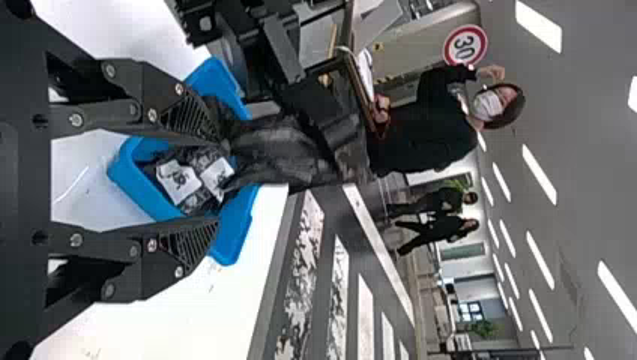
(1) Can you see the white labels? Reply YES or NO.
Solution: YES
(2) the spot at <349, 285> vs the spot at <346, 198>, which is further away
Solution: The spot at <346, 198>
(3) Which one is deeper in the image, the spot at <172, 153> or the spot at <549, 152>?
Solution: The spot at <549, 152>
(4) Give a pixel on the round red-rimmed sign, and its distance along the optical axis in meters. Not visible? Then just say n/a.
Solution: <464, 47>, 3.49 m
